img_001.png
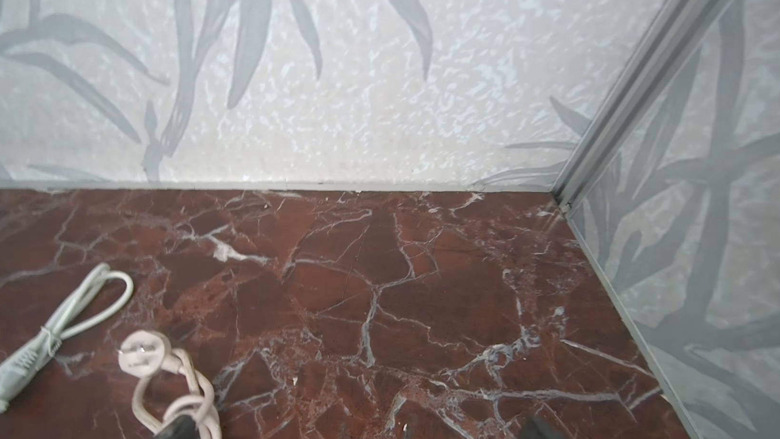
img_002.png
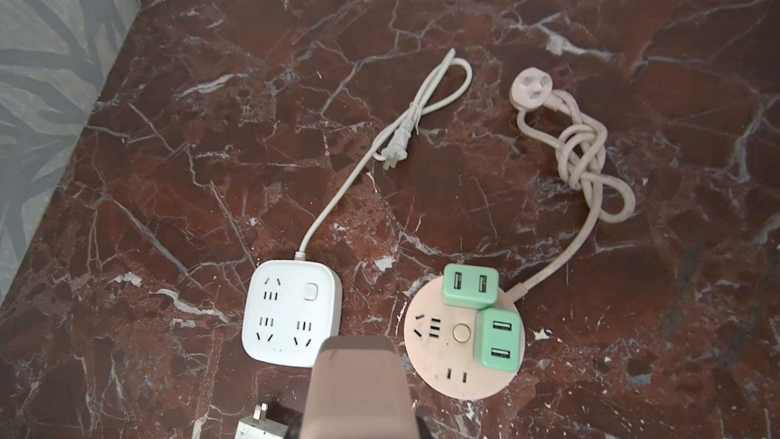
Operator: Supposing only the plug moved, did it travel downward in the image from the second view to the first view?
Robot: Yes.
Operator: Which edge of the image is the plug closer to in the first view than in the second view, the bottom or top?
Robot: Bottom.
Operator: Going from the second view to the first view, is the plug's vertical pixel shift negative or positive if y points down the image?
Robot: Positive.
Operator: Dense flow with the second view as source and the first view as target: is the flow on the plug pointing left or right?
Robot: Left.
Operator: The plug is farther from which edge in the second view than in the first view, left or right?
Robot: Left.
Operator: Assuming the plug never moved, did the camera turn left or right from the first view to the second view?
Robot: Left.
